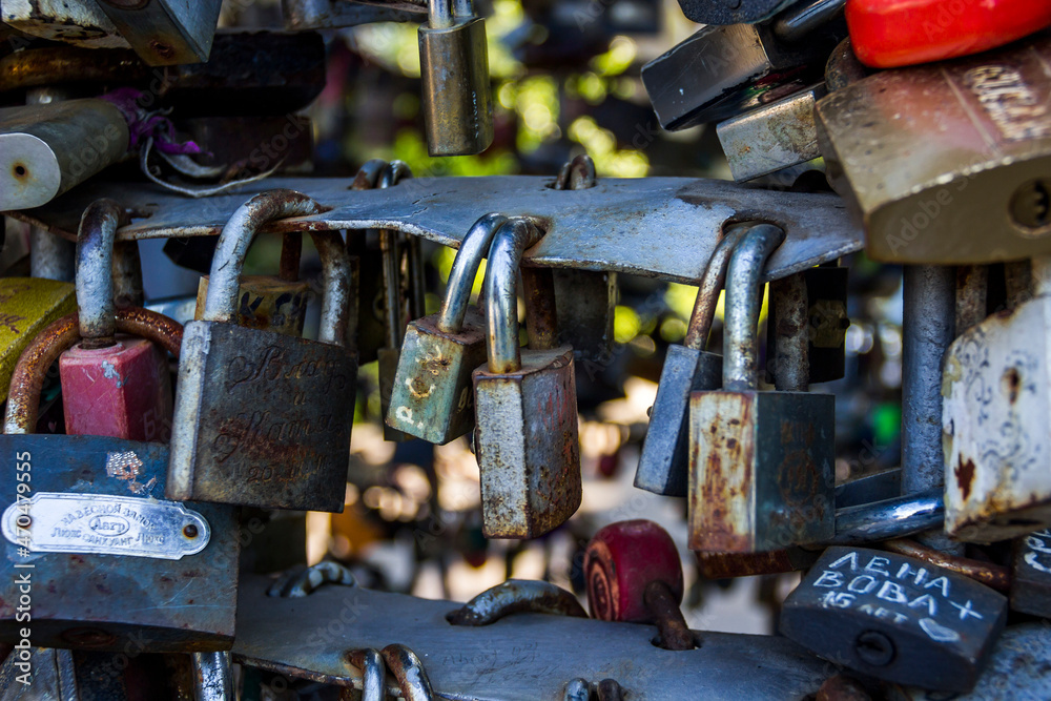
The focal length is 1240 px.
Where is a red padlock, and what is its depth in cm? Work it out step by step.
Pixel: (105, 355)
Opposite edges: (90, 206), (124, 437)
Apparent span = √((124 - 90)² + (437 - 206)²) = 233 px
True span ≈ 7.4 cm
Depth = focal length · true span / apparent span = 1240 · 7.4 / 233 = 39.4 cm
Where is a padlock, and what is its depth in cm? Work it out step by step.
Pixel: (758, 435)
Opposite edges: (748, 230), (764, 549)
Apparent span = √((764 - 748)² + (549 - 230)²) = 319 px
True span ≈ 8.1 cm
Depth = focal length · true span / apparent span = 1240 · 8.1 / 319 = 31.5 cm
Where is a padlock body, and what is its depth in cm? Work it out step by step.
Pixel: (898, 614)
Opposite edges: (788, 595), (996, 637)
Apparent span = √((996 - 788)² + (637 - 595)²) = 212 px
True span ≈ 5.5 cm
Depth = focal length · true span / apparent span = 1240 · 5.5 / 212 = 32.2 cm
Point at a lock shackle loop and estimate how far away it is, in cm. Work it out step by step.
Pixel: (746, 305)
Opposite edges: (734, 391), (761, 223)
Apparent span = √((761 - 734)² + (391 - 223)²) = 170 px
True span ≈ 4.5 cm
Depth = focal length · true span / apparent span = 1240 · 4.5 / 170 = 32.8 cm
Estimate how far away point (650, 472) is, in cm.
33.4
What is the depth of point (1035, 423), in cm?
28.9
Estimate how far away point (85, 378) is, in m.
0.387
